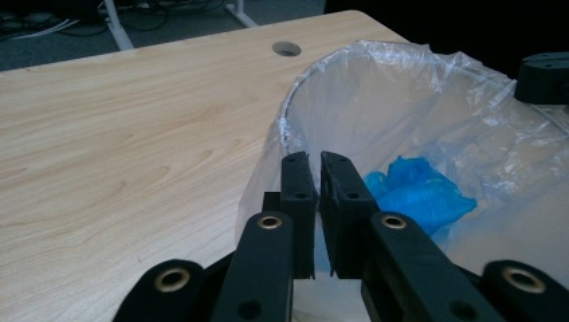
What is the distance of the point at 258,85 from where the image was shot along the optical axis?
41.4 centimetres

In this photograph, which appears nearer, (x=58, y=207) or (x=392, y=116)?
(x=392, y=116)

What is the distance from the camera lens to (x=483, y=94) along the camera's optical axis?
191 millimetres

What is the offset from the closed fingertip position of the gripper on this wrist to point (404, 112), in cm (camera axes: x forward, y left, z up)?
(9.2, -7.5, 4.2)

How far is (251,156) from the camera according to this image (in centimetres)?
32.8

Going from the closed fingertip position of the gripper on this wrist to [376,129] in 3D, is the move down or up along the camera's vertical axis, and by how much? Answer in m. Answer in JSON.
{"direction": "up", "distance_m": 0.030}

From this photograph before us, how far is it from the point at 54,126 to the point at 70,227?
137mm

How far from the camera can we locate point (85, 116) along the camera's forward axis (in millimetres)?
334

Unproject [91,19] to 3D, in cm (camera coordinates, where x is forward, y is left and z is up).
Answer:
(159.9, 106.8, 78.7)

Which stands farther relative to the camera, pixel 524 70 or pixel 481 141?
pixel 481 141

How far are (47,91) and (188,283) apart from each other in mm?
413

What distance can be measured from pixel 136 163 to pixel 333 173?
0.270 m

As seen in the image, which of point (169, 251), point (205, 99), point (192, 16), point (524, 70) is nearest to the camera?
point (524, 70)

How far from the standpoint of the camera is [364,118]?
0.205 m

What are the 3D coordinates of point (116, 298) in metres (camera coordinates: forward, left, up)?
(0.219, 0.128, -0.104)

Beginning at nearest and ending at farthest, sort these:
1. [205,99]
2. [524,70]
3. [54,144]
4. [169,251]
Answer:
[524,70]
[169,251]
[54,144]
[205,99]

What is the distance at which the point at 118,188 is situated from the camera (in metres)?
0.280

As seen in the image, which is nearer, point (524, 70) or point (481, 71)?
point (524, 70)

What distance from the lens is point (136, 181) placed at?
28.7 centimetres

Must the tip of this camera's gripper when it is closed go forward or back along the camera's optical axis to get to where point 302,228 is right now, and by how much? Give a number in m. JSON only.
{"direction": "back", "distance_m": 0.033}

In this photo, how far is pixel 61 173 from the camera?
0.923 ft

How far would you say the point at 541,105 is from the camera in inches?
6.89

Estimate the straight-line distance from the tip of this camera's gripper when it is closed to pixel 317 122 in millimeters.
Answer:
82

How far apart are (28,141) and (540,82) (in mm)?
434

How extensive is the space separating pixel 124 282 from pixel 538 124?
31.0cm

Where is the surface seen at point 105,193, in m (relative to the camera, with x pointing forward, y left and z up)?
(0.274, 0.170, -0.031)

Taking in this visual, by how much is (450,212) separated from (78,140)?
351 mm
